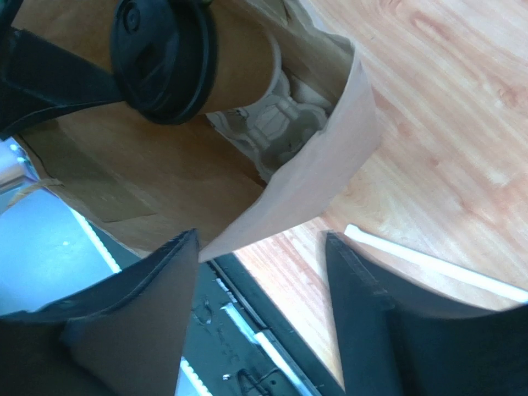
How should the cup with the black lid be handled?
Keep it upright and grip its sides gently so the lid stays on and nothing spills.

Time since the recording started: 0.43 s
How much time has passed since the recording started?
0.43 seconds have passed since the recording started.

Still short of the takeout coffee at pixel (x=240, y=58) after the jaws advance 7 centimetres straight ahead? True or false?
True.

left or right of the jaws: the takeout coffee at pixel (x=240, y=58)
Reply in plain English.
The answer is left.

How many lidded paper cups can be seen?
Just one.

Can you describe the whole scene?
A brown paper bag stands open on a light wood-grain surface, with a black-lidded cup and a molded pulp carrier at its opening. A thin white stick lies on the surface to the right. Dark gripper fingers reach in from the bottom, and dark equipment with a bright bluish area is at the lower left.

